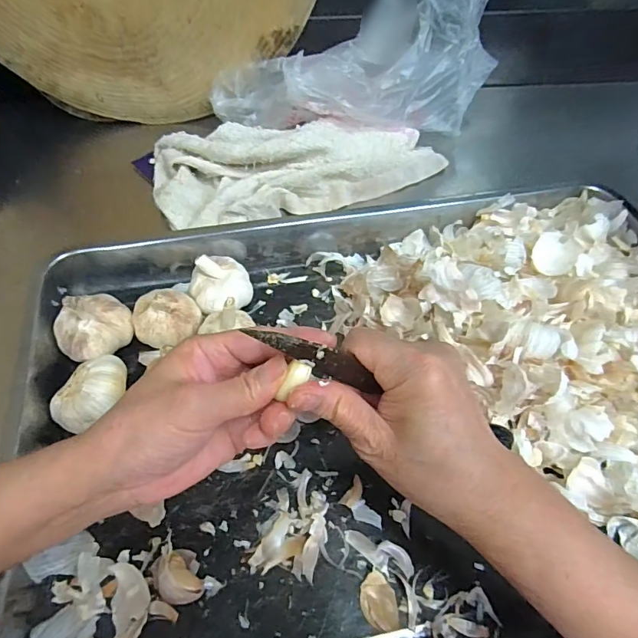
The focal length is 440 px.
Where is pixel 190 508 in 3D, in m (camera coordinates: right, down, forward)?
(-0.097, 0.142, 0.322)

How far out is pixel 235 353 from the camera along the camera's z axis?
24.0 cm

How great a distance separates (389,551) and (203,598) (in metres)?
0.13

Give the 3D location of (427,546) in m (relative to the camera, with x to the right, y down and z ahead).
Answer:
(0.076, 0.163, 0.316)

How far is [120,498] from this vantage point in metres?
0.22

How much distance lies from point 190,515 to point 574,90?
0.90 m

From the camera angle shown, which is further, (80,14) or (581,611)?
(80,14)

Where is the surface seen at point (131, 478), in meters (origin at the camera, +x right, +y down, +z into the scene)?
(-0.093, 0.079, 0.209)

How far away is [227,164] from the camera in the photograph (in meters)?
0.49

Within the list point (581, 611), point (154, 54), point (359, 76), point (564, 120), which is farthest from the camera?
point (564, 120)

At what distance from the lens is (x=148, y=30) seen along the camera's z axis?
0.51 m

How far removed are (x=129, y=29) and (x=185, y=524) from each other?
21.14 inches

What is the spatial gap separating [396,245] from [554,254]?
0.476 feet

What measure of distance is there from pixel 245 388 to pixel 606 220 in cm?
39.8

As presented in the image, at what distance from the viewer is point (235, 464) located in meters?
0.34

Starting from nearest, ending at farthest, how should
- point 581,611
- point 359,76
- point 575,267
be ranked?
point 581,611 → point 575,267 → point 359,76

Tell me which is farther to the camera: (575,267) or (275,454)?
(575,267)

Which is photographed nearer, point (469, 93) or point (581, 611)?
point (581, 611)

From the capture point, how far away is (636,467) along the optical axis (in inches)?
12.98

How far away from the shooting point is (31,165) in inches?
20.89

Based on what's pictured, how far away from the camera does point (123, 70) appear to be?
0.54 m

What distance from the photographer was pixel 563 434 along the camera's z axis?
0.35 metres
